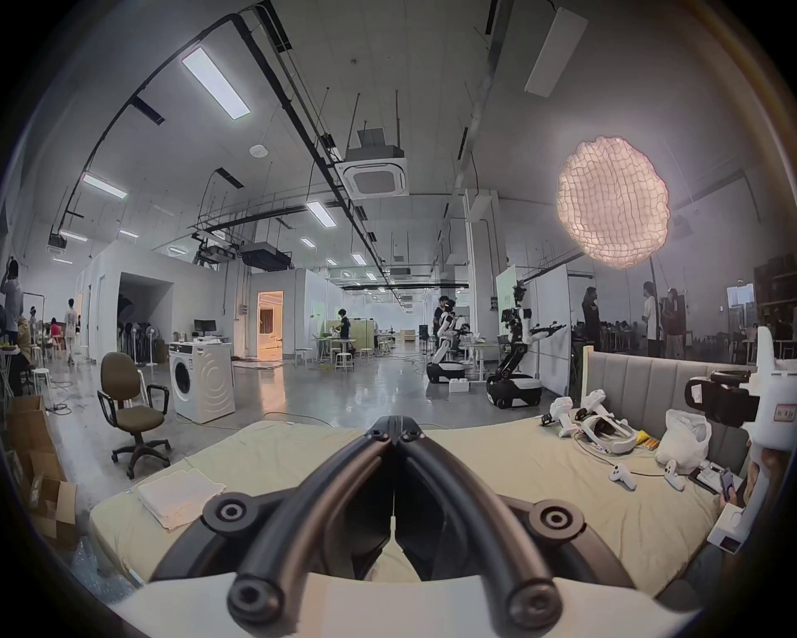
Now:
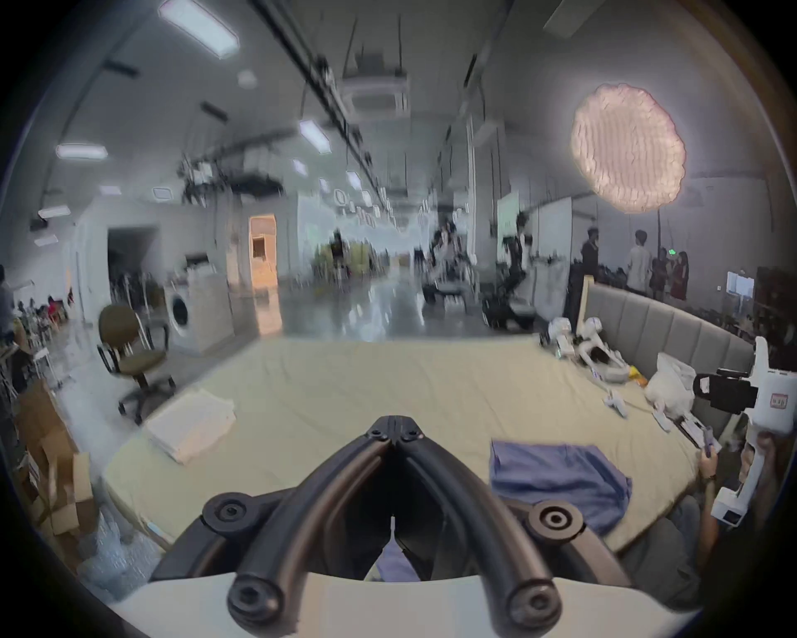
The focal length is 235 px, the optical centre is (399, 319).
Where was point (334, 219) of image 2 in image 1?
[341, 297]
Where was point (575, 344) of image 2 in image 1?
[579, 420]
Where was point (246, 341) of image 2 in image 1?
[248, 416]
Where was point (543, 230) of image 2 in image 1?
[541, 301]
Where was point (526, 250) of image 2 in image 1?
[526, 322]
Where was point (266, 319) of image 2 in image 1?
[270, 394]
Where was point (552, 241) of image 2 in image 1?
[551, 312]
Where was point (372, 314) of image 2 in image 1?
[377, 394]
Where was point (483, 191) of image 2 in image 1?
[481, 264]
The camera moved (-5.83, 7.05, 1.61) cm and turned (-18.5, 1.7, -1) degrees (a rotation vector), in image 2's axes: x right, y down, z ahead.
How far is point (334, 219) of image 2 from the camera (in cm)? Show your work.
Match in image 1: (341, 297)
Lens distortion: too large to triangulate
Depth ≈ 695.9 cm
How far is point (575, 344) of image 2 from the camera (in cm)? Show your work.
Match in image 1: (579, 420)
Lens distortion: too large to triangulate
Depth ≈ 107.7 cm
